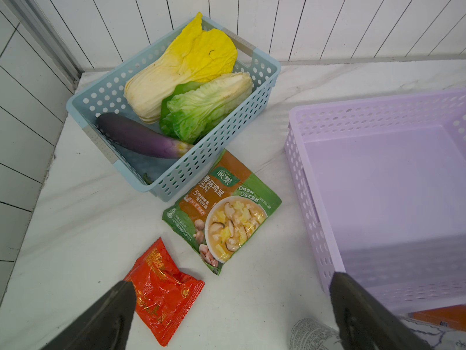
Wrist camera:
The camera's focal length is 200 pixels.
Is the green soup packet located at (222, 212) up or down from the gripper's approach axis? down
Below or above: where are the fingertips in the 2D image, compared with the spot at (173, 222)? Below
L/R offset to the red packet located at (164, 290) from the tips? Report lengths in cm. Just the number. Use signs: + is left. 7.5
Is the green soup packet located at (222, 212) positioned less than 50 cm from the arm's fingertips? Yes
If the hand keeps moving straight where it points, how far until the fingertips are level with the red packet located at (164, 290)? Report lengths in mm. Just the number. 106
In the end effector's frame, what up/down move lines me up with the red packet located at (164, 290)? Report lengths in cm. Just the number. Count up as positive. -15.8
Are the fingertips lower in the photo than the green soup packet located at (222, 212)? Yes
